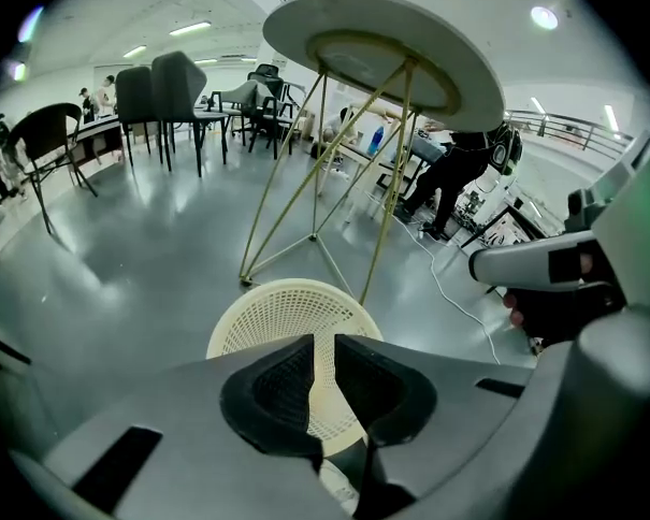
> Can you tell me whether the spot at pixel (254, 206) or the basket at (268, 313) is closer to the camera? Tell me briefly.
It looks like the basket at (268, 313) is nearer.
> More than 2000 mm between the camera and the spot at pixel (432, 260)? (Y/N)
N
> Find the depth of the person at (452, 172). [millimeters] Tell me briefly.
The depth is 1147 mm.
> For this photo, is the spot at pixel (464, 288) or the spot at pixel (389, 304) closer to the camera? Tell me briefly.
It's the spot at pixel (389, 304).
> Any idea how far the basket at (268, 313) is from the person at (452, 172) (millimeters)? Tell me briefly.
I get 1779 mm.
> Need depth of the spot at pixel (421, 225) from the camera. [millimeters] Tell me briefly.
1669 mm from the camera.
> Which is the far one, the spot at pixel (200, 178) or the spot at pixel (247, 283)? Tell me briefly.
The spot at pixel (200, 178) is the more distant one.
